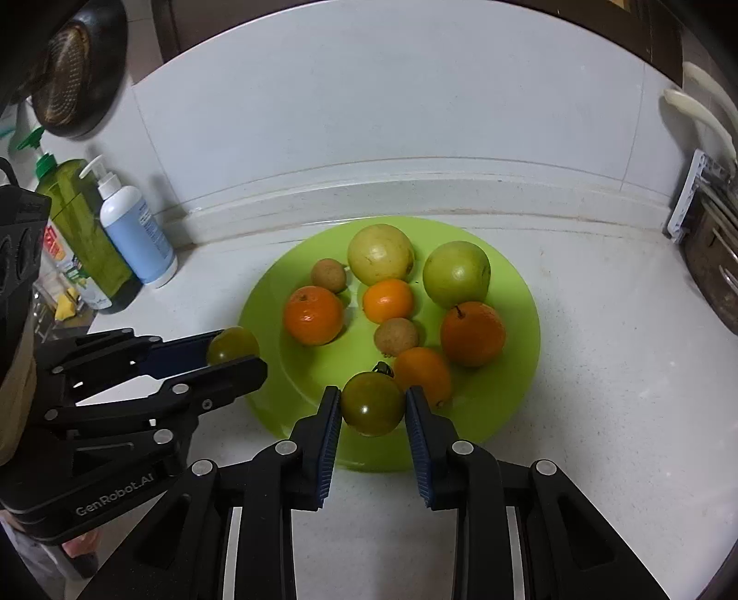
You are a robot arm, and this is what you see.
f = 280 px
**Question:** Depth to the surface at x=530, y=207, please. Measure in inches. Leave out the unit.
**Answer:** 10.9

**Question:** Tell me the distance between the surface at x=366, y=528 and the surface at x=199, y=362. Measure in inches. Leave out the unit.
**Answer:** 5.2

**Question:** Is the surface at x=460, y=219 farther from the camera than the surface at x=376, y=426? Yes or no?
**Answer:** Yes

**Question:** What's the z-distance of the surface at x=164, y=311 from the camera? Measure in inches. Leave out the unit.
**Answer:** 10.1

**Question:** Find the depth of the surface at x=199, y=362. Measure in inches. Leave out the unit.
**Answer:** 5.4

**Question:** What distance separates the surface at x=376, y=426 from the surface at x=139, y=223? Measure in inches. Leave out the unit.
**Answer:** 12.6

